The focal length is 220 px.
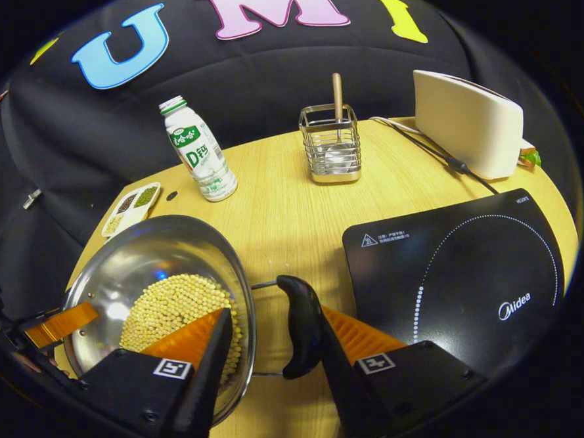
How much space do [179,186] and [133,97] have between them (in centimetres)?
38.1

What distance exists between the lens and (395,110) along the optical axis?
1.832ft

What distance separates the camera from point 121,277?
198 millimetres

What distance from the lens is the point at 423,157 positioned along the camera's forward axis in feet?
0.995

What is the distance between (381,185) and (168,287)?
0.321m

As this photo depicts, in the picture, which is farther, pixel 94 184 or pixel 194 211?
pixel 94 184

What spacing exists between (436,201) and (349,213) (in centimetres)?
12.7

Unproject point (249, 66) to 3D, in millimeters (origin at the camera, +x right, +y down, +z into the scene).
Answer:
(-97, -464, 415)

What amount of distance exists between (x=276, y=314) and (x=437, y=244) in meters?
0.167

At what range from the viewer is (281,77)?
45.4 cm

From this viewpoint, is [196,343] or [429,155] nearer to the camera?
[196,343]

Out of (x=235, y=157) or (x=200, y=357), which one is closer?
(x=200, y=357)

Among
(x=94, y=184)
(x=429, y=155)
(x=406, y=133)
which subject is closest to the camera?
(x=429, y=155)

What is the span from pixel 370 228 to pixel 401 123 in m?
0.386

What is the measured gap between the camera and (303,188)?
12.42 inches

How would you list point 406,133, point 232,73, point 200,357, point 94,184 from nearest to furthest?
point 200,357
point 406,133
point 232,73
point 94,184

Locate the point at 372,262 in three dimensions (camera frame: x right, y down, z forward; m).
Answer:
(0.064, 0.039, 0.156)

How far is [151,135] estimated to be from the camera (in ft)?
1.607

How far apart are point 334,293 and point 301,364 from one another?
103mm

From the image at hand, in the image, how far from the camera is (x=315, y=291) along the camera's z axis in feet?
0.659

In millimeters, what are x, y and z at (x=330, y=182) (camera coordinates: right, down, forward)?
(59, -62, 310)

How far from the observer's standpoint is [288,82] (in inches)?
18.46

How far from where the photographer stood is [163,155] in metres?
0.550
